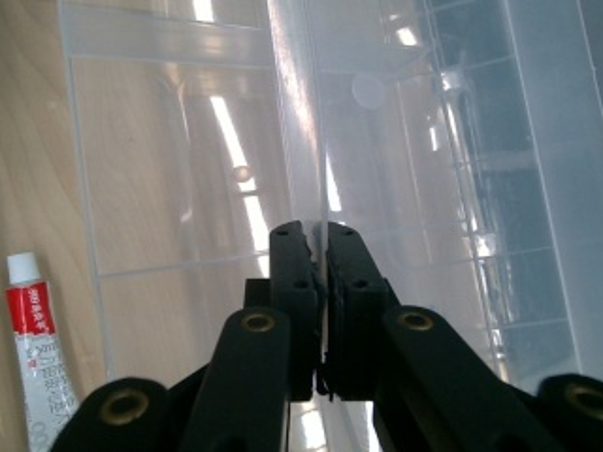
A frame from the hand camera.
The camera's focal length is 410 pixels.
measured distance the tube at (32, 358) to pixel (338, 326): 8 inches.
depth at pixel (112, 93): 11 inches.
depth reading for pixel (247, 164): 12 inches.
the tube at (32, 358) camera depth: 8 inches.
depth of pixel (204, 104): 12 inches.
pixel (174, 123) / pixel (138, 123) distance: 1 inch.
